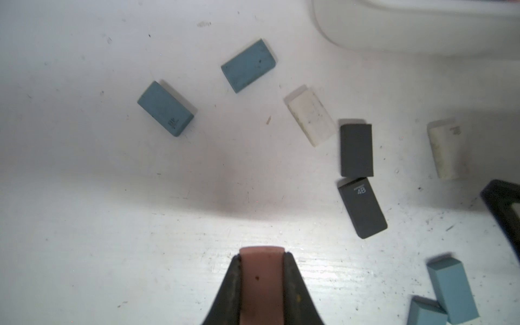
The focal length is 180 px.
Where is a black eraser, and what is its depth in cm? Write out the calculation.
Pixel: (356, 192)
Edge pixels: (348, 214), (377, 201)
Size in pixels = √((377 − 348)² + (214 − 201)²) = 32 px
Real size ≈ 2.6 cm
Distance from the camera = focal length × real size ÷ size in pixels = 180 × 2.6 ÷ 32 = 14.6 cm
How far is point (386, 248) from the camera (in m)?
0.163
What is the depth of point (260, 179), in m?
0.167
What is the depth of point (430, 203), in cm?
16.4
